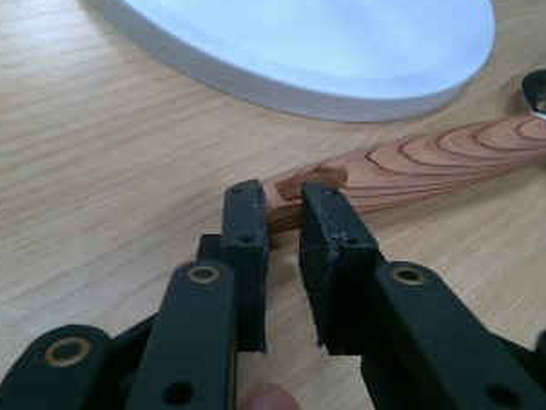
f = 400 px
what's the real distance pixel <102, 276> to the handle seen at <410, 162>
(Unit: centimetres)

Approximately 9.6 centimetres.

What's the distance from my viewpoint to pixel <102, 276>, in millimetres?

95 millimetres, roughly.

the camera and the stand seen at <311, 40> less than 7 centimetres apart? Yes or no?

no

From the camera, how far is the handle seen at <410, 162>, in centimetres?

The depth is 12.6 centimetres.

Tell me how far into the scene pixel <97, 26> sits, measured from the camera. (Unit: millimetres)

Looks like 134 millimetres.

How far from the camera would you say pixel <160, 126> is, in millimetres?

I'd estimate 122 millimetres.

